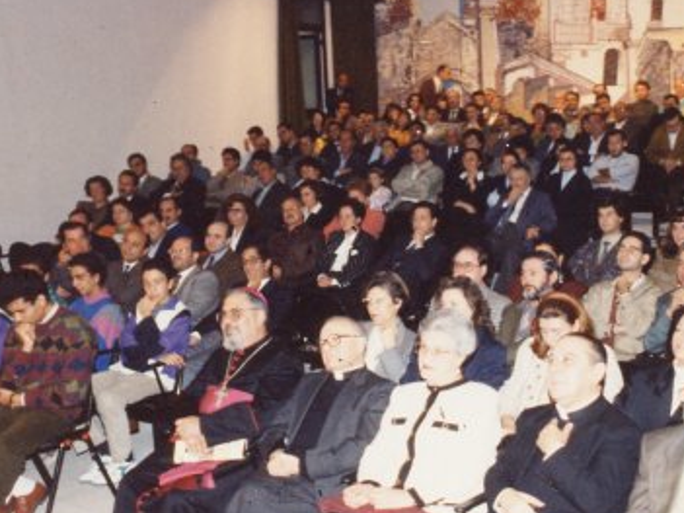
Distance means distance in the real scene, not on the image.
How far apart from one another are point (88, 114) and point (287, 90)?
11.5ft

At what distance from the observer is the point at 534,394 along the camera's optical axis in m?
3.99

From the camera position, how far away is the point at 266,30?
43.3 feet

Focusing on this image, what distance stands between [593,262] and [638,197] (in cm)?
306

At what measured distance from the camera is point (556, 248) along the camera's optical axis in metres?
7.57

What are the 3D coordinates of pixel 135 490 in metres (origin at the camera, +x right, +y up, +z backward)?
(-0.87, -0.99, -3.89)

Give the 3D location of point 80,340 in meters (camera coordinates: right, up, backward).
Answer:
(-1.34, -0.44, -4.83)

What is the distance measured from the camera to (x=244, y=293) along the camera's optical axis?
4.38 m

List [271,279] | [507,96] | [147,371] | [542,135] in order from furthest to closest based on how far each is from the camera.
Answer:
1. [507,96]
2. [542,135]
3. [271,279]
4. [147,371]

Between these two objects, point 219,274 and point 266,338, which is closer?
point 266,338

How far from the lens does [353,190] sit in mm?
8522

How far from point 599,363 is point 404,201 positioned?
219 inches

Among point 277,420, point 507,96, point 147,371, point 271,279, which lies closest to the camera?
point 277,420

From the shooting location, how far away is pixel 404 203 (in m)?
8.32

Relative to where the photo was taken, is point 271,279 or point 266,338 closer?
point 266,338

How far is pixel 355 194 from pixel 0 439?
14.3ft

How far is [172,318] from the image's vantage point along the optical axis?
5330mm

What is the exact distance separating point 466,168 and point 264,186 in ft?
7.35

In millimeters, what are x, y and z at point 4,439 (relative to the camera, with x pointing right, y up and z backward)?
(-1645, -905, -4586)

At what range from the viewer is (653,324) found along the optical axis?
190 inches

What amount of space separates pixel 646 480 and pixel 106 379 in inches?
134

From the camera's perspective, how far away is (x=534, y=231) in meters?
7.12
